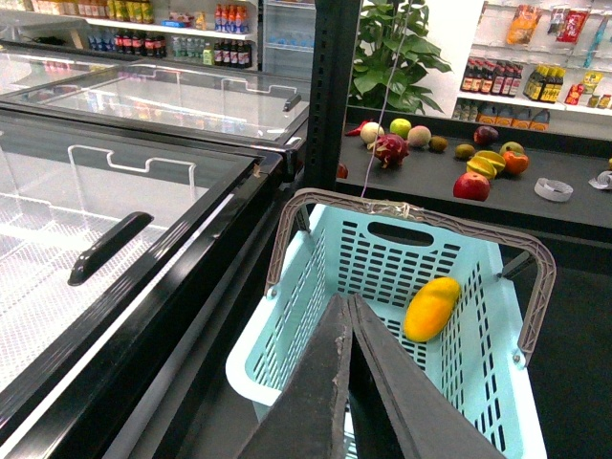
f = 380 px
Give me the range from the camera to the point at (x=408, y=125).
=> 146.3 cm.
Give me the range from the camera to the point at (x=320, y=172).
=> 92.2 cm.
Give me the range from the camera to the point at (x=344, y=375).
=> 6.9 cm.
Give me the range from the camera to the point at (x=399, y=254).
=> 64.6 cm.
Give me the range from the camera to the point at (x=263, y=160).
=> 87.4 cm.
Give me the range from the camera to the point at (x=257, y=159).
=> 87.1 cm.
